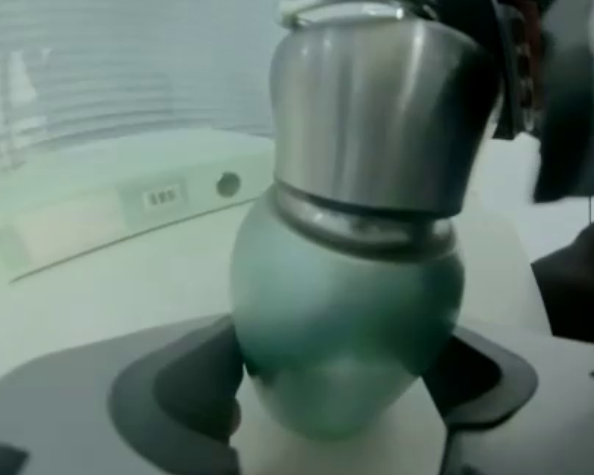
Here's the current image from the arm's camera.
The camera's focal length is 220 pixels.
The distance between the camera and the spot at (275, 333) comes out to 7 centimetres.
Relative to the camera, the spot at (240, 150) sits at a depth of 24 centimetres.
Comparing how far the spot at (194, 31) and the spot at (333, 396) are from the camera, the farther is the spot at (194, 31).
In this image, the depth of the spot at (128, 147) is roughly 24 centimetres.
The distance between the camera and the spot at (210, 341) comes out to 9 centimetres.
